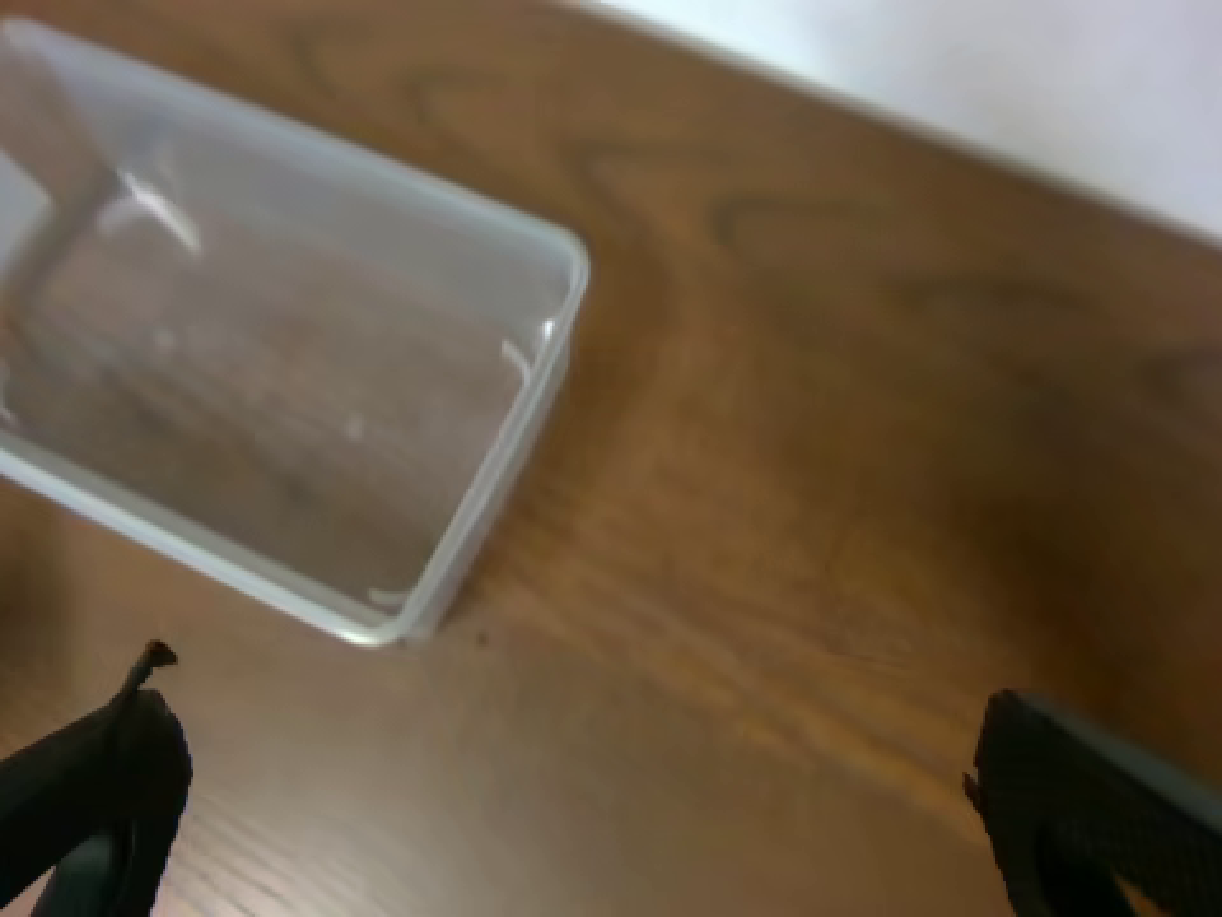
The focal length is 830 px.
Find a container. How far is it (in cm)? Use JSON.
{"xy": [210, 319], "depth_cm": 44.9}
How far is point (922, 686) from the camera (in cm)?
38.0
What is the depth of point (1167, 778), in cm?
7.2
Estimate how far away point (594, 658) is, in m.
0.39
